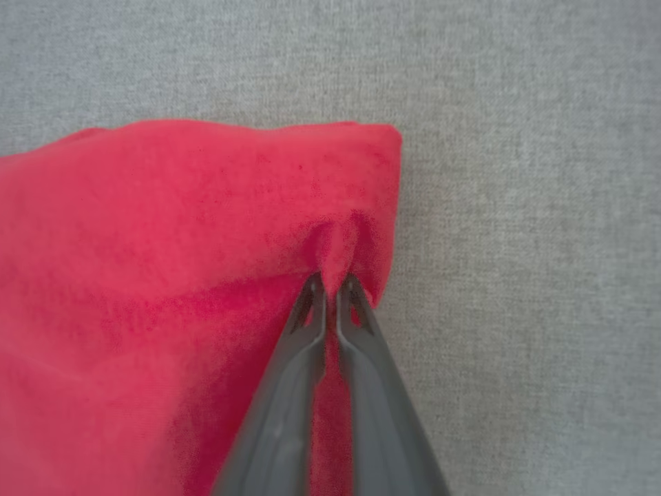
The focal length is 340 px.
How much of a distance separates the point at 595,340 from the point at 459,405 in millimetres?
45

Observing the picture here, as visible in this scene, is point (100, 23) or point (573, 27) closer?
point (573, 27)

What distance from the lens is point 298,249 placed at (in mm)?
98

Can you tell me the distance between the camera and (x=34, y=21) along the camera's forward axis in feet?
0.46

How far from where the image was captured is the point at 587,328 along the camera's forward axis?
97mm

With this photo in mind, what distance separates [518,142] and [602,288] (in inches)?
1.99

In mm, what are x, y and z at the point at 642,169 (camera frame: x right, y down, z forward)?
(92, -23, 94)

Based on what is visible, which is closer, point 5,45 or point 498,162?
point 498,162

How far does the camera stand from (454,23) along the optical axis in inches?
4.16

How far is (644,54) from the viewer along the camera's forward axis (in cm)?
9.5

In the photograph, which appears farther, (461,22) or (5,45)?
(5,45)

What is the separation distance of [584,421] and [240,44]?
16.7 cm

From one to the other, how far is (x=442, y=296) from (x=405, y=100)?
6.3 cm

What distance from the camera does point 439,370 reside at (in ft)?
0.34

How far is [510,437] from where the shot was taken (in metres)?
0.10

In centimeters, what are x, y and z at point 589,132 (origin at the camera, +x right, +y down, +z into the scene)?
(7.8, -3.5, 9.7)

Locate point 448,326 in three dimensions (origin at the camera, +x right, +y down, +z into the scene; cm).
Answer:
(3.7, 2.5, 10.4)

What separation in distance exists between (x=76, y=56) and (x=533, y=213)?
179 millimetres

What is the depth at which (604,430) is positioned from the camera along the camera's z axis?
0.316 ft

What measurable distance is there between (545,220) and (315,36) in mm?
95

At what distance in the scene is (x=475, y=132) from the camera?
10.3 centimetres
